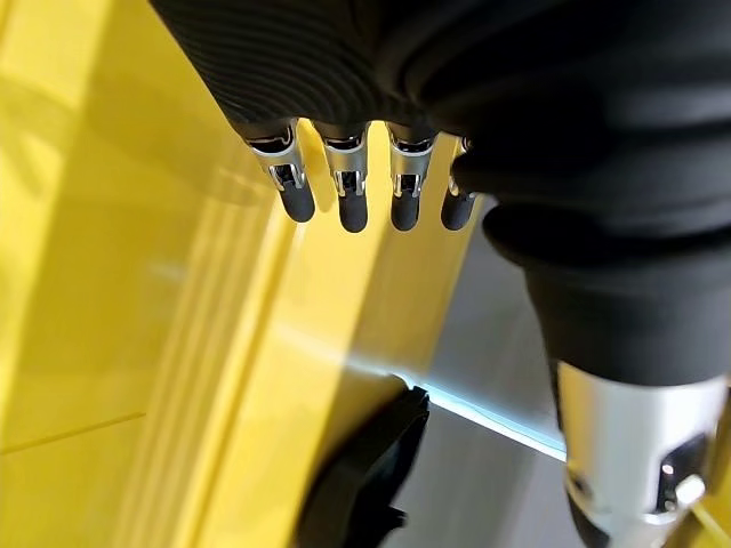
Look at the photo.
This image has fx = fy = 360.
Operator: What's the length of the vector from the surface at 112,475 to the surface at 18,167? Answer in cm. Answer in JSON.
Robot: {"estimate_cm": 15.1}
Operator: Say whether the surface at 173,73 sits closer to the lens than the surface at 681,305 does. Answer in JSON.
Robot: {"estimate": false}
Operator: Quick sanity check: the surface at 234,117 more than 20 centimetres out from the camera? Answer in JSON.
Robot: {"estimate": false}
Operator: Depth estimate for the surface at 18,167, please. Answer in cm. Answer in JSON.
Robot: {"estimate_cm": 14.1}
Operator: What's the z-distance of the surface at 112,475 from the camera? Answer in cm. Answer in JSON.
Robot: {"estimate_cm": 18.5}
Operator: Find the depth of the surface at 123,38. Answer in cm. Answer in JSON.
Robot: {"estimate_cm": 15.1}
